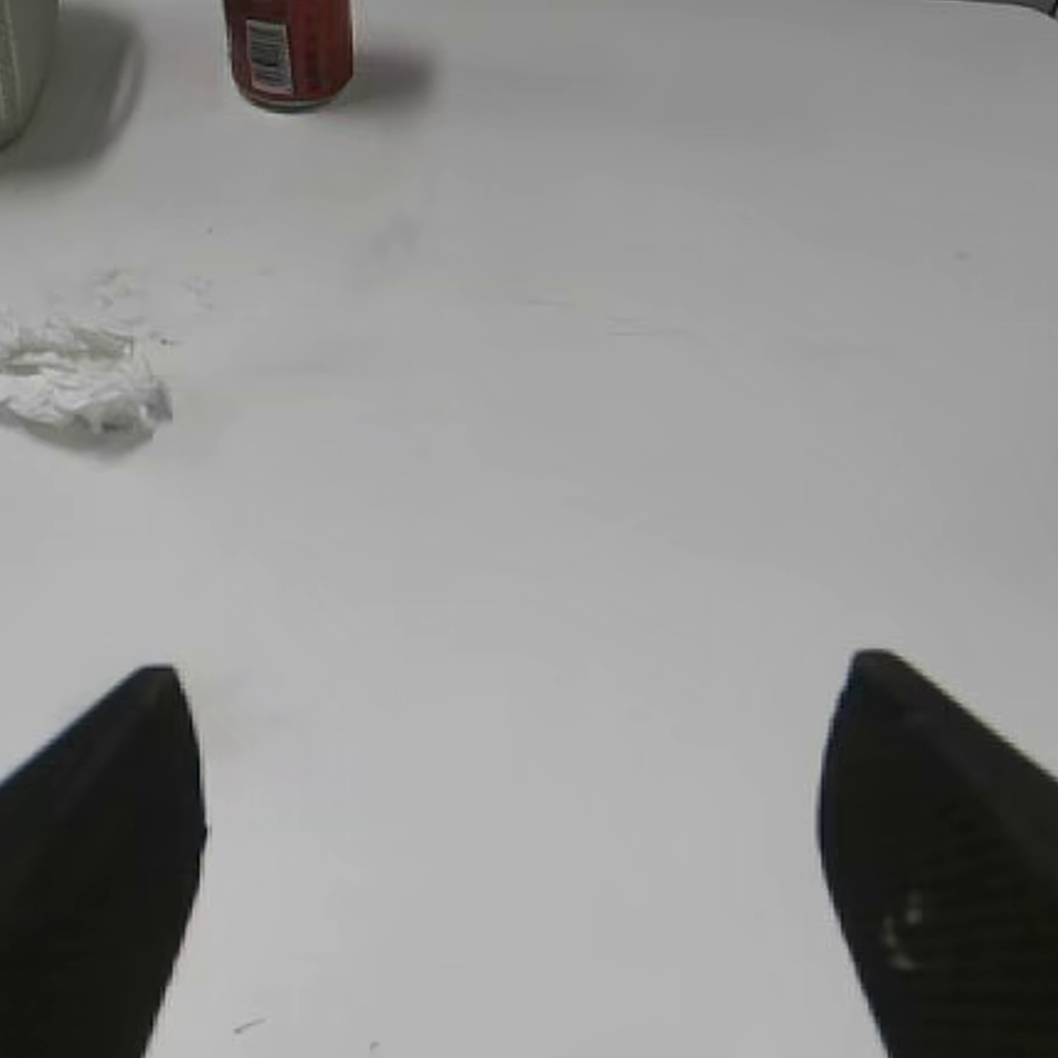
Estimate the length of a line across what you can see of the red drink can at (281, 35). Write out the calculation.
True size ~ 5.2 cm
Opposite edges: (228, 35), (351, 35)
Size in the image = 351 - 228 = 123 px
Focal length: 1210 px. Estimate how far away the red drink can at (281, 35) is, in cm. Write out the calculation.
Distance from the camera = focal length * true size / size in the image = 1210 * 5.2 / 123 = 51.2 cm
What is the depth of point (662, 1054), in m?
0.305
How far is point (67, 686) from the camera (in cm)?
35.8
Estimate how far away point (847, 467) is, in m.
0.431
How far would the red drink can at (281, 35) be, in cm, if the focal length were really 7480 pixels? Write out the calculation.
Distance from the camera = focal length * true size / size in the image = 7480 * 5.2 / 123 = 316.2 cm
